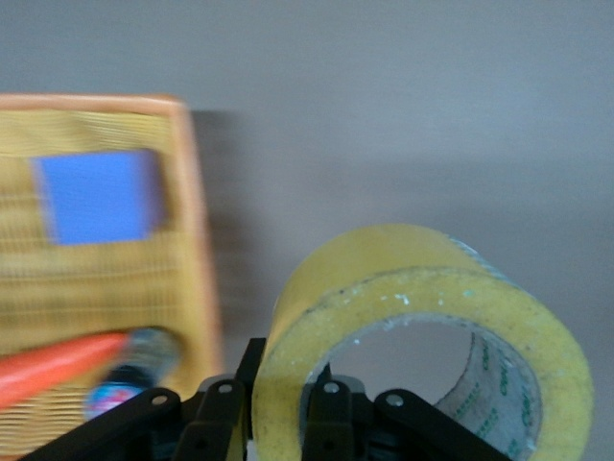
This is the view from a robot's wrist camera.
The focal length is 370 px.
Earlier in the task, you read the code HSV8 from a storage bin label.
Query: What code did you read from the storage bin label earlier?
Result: The code on the storage bin label was HSV8.
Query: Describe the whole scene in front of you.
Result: Your black gripper is at a roll of yellowish tape above a plain grey surface. To the left is a woven tray with a lighter brown rim, holding a blue block, a long orange object and a small dark item with a colourful end. The tray and its contents look blurred.
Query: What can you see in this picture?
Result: A roll of yellowish tape is at your black gripper, beside a woven tray holding a blue block and a few other items.
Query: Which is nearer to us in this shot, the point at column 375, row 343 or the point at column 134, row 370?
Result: point at column 134, row 370
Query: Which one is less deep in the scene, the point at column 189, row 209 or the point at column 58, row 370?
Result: point at column 189, row 209
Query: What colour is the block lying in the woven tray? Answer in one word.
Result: Blue
